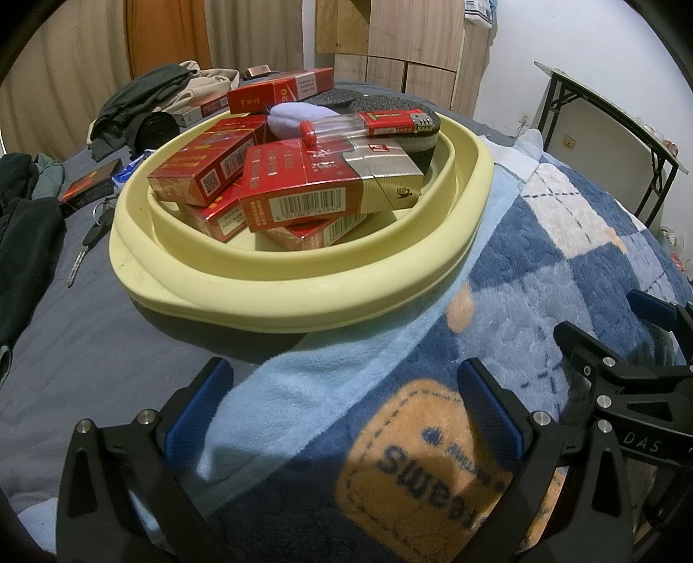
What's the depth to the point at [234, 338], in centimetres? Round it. around 12cm
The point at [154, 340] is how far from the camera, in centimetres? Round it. around 12cm
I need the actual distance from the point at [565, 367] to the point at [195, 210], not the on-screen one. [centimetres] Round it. around 23cm
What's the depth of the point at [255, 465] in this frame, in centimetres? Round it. around 8cm
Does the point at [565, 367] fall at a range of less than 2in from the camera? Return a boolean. false
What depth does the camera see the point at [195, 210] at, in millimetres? around 136mm
